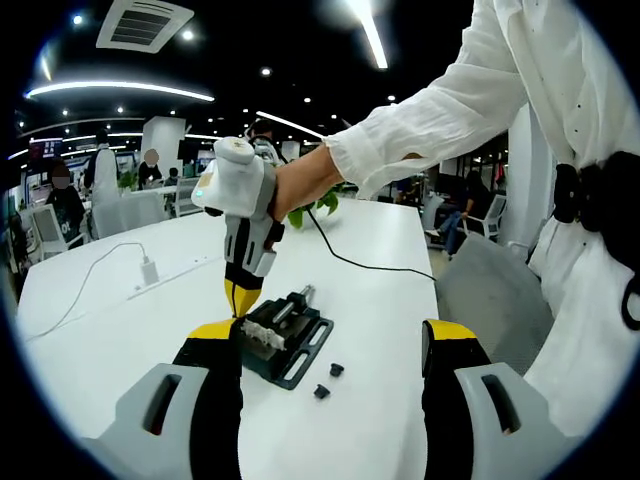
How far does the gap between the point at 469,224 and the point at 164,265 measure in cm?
271.7

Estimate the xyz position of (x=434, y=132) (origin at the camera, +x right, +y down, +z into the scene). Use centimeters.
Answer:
(10.7, -10.0, 17.1)

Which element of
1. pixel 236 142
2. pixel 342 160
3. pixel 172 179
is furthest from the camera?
pixel 172 179

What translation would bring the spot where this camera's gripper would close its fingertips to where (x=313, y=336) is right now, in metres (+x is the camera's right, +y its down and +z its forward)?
(-0.023, 0.102, 0.185)

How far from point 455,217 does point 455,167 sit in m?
3.72

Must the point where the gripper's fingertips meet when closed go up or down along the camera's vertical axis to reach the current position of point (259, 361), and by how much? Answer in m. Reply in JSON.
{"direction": "down", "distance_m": 0.091}

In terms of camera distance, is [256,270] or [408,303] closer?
[256,270]

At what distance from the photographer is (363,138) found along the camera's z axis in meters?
0.20

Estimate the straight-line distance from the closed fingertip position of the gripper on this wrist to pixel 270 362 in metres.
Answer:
0.14

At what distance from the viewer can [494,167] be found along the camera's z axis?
10.585 ft

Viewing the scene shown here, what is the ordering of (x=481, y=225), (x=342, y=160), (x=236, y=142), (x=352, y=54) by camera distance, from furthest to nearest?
(x=352, y=54)
(x=481, y=225)
(x=342, y=160)
(x=236, y=142)

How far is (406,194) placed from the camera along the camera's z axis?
4073 mm

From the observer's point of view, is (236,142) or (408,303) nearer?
(236,142)

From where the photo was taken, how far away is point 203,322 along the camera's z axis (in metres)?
0.30

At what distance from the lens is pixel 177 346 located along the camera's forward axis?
22.6 centimetres

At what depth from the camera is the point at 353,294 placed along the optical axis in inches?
17.25

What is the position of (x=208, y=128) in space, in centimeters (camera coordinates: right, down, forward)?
(-320.0, -285.4, 456.9)

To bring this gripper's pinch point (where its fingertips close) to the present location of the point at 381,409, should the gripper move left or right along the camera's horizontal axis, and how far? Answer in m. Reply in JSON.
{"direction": "right", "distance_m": 0.061}

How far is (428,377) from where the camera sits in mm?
66

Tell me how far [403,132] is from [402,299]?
1.164ft

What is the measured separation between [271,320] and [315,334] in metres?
0.07

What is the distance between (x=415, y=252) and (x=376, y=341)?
1.580 ft

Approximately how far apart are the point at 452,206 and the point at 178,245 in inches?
114.25

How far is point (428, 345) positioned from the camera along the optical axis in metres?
0.08

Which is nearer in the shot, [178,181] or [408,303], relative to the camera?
[408,303]

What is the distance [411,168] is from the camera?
0.20 meters

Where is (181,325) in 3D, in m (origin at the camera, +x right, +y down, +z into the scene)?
(-0.247, 0.157, 0.272)
